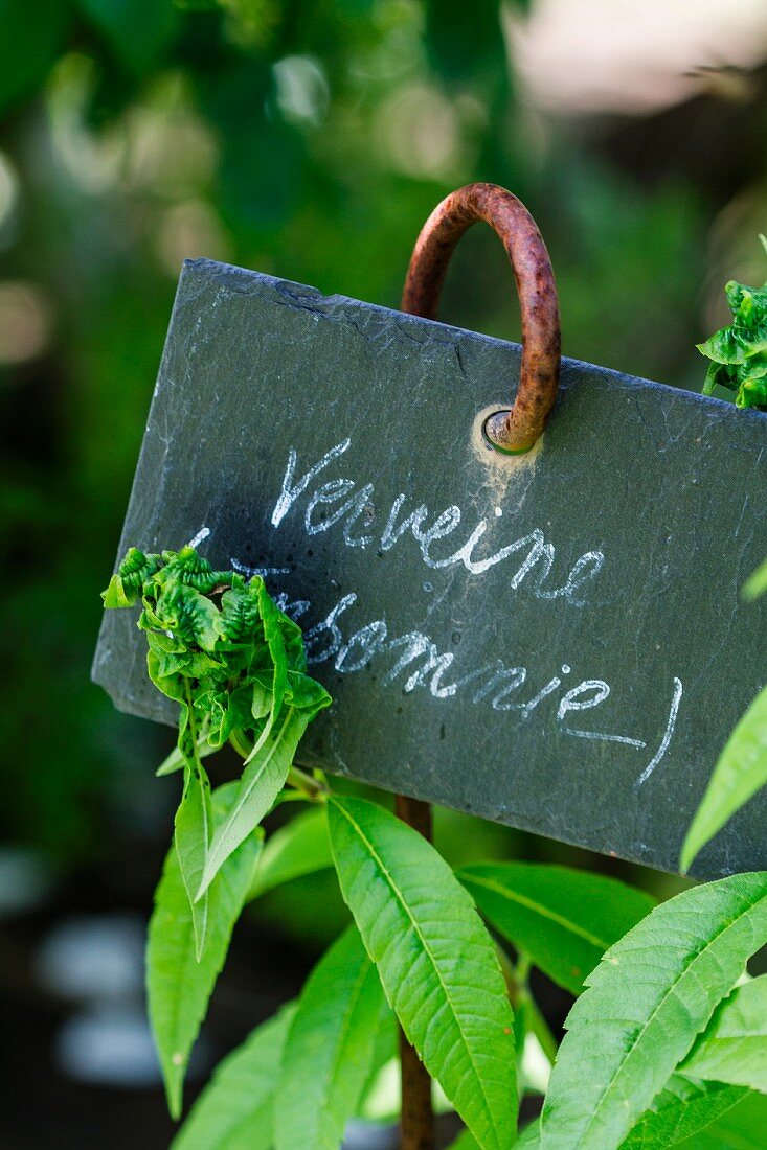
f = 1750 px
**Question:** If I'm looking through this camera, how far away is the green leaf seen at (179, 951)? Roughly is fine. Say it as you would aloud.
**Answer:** thirteen inches

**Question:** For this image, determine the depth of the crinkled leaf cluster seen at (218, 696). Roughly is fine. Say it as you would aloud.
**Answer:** eleven inches

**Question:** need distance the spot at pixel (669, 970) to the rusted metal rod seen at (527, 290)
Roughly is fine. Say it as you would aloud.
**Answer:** four inches

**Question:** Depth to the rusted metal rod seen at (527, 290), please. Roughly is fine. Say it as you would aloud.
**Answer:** eleven inches

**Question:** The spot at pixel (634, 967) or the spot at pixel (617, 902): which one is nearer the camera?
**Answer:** the spot at pixel (634, 967)

